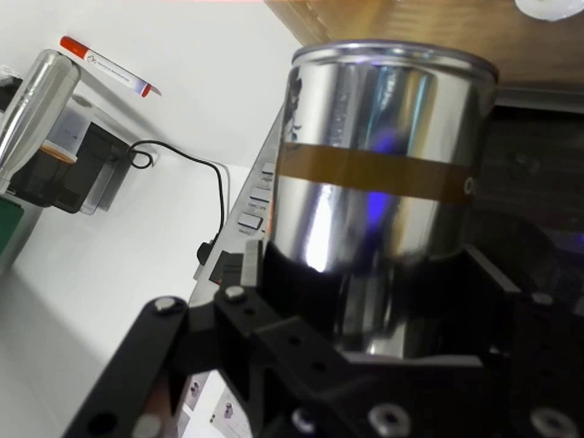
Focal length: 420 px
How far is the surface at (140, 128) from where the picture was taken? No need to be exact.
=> 93 centimetres
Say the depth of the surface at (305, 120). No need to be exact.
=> 14 centimetres
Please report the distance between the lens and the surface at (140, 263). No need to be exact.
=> 97 centimetres
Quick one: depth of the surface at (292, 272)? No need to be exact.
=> 14 centimetres
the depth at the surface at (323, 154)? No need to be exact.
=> 13 centimetres
